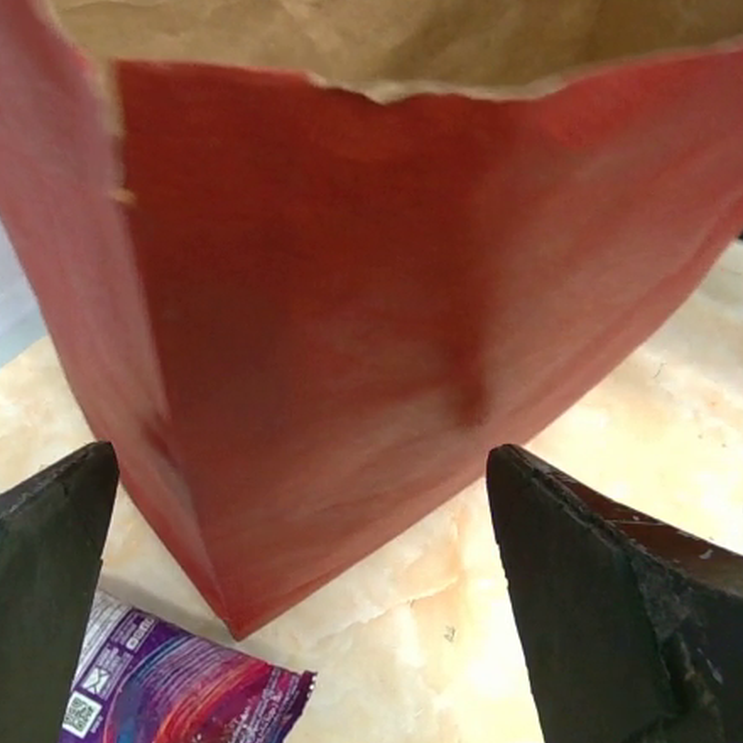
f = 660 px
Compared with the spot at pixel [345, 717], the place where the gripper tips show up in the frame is higher.
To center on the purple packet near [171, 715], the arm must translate left.
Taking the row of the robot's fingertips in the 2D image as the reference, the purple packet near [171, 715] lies below it.
